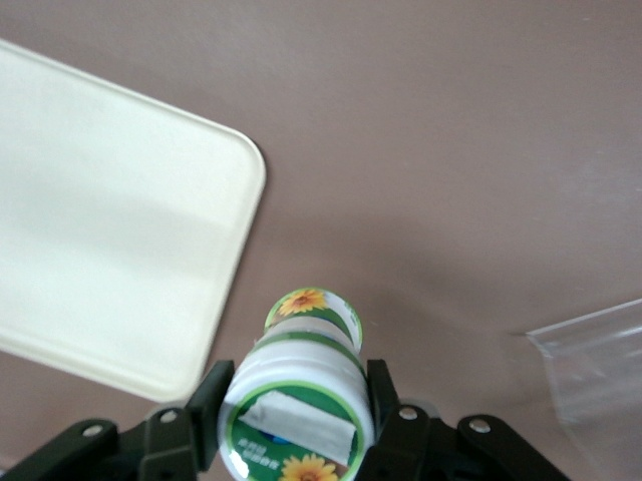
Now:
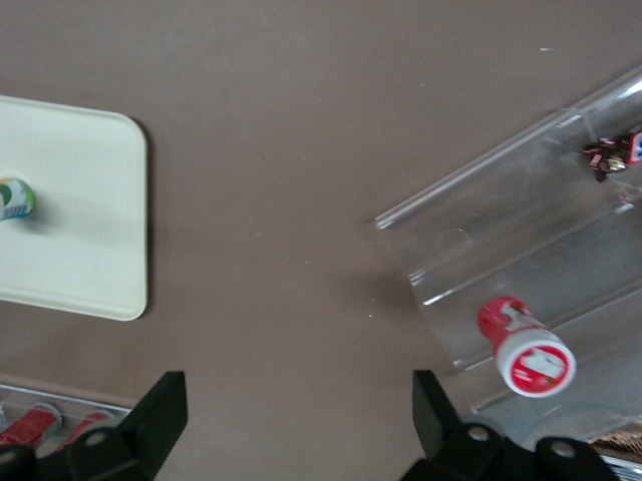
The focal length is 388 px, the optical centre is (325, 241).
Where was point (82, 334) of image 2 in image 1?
[86, 404]
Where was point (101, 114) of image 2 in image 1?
[208, 126]
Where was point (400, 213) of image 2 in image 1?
[561, 332]
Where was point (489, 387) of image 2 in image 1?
out of view
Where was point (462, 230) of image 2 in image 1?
[627, 366]
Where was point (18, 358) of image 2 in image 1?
out of view
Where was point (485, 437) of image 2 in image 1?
on the gripper
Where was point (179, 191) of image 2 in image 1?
[286, 249]
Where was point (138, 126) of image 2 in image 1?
[260, 154]
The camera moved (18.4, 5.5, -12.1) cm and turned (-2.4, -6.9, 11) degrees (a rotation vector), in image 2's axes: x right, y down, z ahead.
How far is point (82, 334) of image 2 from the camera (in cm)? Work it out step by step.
Same point in image 1: (86, 404)
Lens distortion: small
With the camera's turn undone = (86, 404) rotated by (2.4, 6.9, -11) degrees = (180, 411)
Parallax in x = 180 − 82 = 98 px
Pixels from centre = 180 − 325 = -145 px
Depth = (focal length × move right − pixels from centre × move ahead) / parallax = (388 × 18.4 − (-145) × (-12.1)) / 98 = (7139.2 − 1754.5) / 98 = 5384.7 / 98 = 54.9 cm
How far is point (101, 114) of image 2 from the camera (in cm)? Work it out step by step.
Same point in image 1: (208, 126)
Lens distortion: small
With the camera's turn undone = (208, 126) rotated by (2.4, 6.9, -11) degrees = (235, 132)
Parallax in x = 235 − 101 = 134 px
Pixels from centre = 235 − 325 = -90 px
Depth = (focal length × move right − pixels from centre × move ahead) / parallax = (388 × 18.4 − (-90) × (-12.1)) / 134 = (7139.2 − 1089) / 134 = 6050.2 / 134 = 45.2 cm
